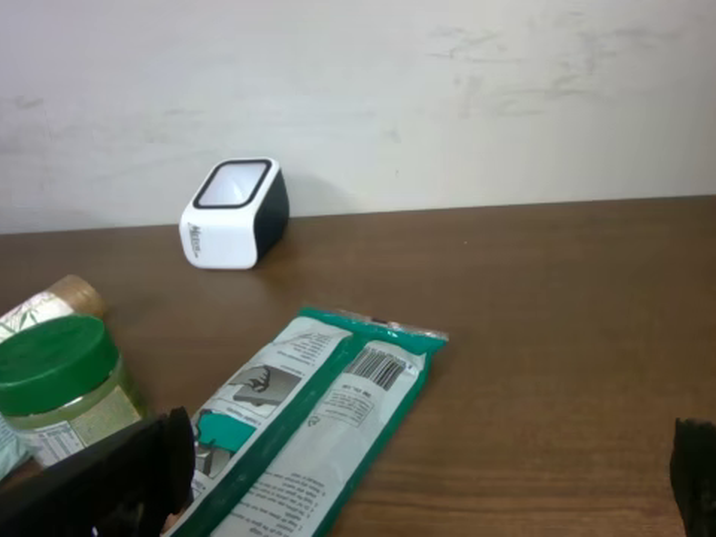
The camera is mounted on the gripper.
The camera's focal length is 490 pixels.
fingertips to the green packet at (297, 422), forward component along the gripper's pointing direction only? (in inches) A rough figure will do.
7 inches
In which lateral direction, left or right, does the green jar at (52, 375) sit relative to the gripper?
left
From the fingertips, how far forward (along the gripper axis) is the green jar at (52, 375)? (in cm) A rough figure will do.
14 centimeters
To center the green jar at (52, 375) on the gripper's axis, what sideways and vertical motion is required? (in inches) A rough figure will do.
left: 8 inches, down: 4 inches
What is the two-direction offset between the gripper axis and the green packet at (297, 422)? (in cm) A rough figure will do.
left: 8 centimeters, down: 15 centimeters
